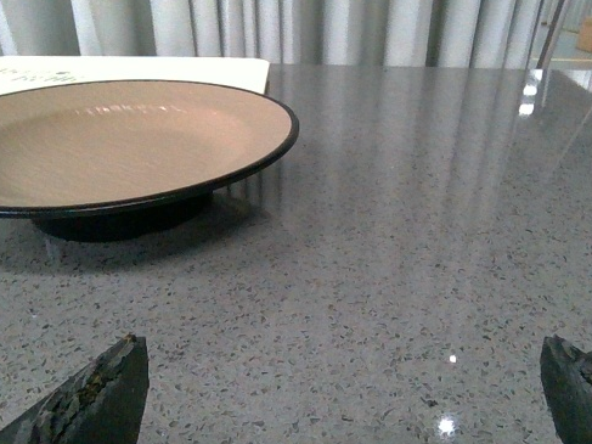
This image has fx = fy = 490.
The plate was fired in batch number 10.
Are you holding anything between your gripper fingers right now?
No, there is nothing between my gripper fingers.
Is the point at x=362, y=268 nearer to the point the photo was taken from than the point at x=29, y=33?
Yes
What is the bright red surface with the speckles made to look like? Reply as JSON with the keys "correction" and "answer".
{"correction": "The speckled surface is grey, not bright red.", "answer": "It looks like polished stone."}
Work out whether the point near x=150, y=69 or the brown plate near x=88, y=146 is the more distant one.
I think the point near x=150, y=69.
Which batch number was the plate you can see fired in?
Batch number 10
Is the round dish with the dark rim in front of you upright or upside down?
It is upright, resting on its dark base.
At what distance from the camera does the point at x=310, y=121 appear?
47.3 centimetres, roughly.
